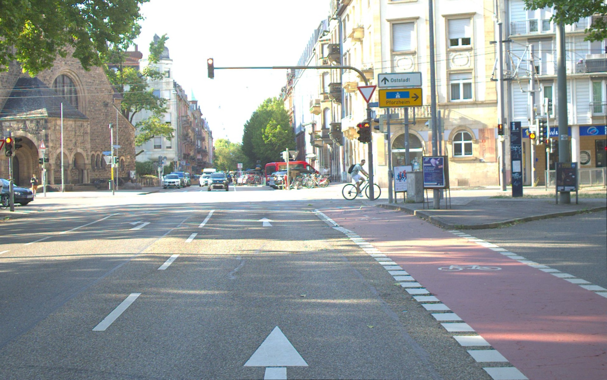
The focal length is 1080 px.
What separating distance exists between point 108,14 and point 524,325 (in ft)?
111

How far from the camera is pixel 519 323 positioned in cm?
1039

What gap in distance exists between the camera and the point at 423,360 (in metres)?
8.48

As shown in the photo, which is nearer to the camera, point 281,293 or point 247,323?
point 247,323

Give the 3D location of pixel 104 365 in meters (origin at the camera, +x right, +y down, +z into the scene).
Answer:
(-1.49, 1.35, 8.18)

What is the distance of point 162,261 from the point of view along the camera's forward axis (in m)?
17.1

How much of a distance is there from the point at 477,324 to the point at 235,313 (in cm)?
247

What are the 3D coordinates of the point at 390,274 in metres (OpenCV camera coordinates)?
(1.20, 1.19, 14.64)

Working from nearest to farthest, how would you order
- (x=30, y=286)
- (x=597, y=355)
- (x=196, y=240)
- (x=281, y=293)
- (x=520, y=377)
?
1. (x=520, y=377)
2. (x=597, y=355)
3. (x=281, y=293)
4. (x=30, y=286)
5. (x=196, y=240)

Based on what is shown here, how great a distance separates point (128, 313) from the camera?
11.0 metres

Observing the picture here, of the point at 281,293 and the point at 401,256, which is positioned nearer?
the point at 281,293

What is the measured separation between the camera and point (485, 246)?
18865 millimetres

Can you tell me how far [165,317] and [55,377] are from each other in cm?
303

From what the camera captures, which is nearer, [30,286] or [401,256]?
[30,286]

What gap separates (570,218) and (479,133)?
5186 centimetres

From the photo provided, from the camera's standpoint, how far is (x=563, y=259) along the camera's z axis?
16899 millimetres

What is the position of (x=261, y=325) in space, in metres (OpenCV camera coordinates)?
(-0.38, 1.30, 10.20)

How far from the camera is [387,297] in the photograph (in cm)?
1222

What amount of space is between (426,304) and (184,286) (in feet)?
11.2

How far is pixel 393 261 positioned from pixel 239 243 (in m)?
5.03

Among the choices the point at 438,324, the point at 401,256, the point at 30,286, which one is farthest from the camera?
the point at 401,256

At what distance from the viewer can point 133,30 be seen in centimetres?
4586

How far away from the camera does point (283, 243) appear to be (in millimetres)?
20652
